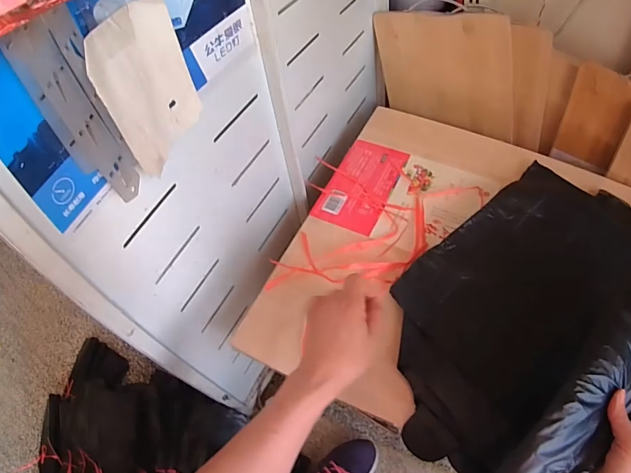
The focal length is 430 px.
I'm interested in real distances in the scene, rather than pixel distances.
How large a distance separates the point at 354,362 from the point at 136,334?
237mm

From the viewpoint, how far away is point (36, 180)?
0.915 ft

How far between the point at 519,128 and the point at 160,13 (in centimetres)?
67.4

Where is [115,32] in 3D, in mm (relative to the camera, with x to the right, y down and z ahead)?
(-161, -158, 280)

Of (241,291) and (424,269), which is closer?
(424,269)

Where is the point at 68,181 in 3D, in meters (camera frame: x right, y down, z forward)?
(-0.208, -0.043, 0.312)

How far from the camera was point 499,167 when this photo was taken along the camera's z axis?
0.667 meters

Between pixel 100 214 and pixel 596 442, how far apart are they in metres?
0.523

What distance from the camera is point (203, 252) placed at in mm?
536

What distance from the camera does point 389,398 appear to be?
487 mm

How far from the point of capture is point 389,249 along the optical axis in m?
0.593

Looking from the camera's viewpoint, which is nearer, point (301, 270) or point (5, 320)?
point (301, 270)

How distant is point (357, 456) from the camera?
0.763 metres

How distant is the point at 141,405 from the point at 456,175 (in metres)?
0.670

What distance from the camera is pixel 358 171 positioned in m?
0.690

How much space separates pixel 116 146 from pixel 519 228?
0.510m

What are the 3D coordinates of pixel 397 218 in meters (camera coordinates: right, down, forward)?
(0.123, -0.027, 0.629)

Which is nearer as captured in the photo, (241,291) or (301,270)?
(301,270)

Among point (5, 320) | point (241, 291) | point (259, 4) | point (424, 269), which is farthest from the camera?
point (5, 320)

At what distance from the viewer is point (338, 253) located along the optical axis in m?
0.602

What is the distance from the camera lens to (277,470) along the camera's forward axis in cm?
34.4

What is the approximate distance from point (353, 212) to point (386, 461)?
1.719 feet

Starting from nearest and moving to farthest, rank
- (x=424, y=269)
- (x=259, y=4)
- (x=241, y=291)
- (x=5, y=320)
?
(x=259, y=4) < (x=424, y=269) < (x=241, y=291) < (x=5, y=320)
